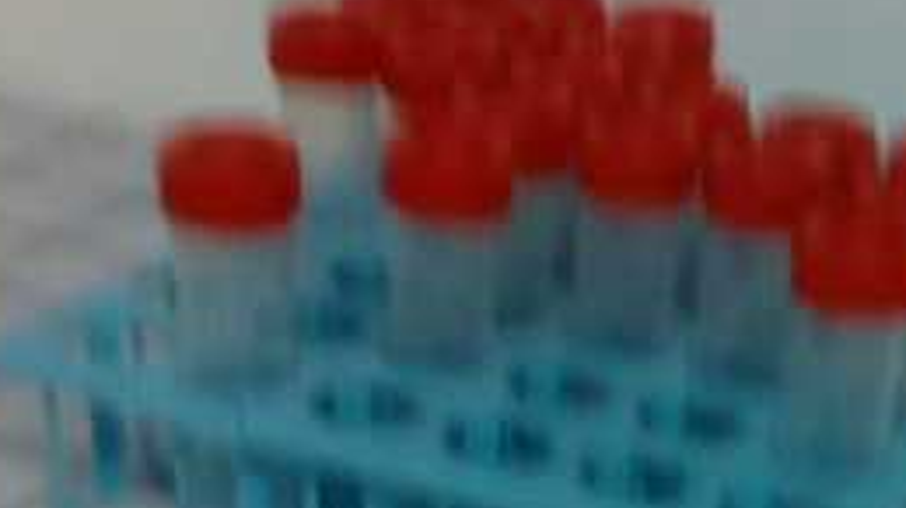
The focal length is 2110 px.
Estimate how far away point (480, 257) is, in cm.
43.7
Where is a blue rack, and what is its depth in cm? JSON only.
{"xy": [599, 492], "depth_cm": 42.5}
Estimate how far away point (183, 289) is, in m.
0.42
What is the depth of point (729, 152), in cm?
44.5
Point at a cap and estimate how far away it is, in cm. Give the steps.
Location: (225, 176)
Edge pixels: (159, 176), (299, 176)
Span in the image = 299 - 159 = 140 px
Physical span ≈ 2.6 cm
Distance = focal length · physical span / span in the image = 2110 · 2.6 / 140 = 39.2 cm
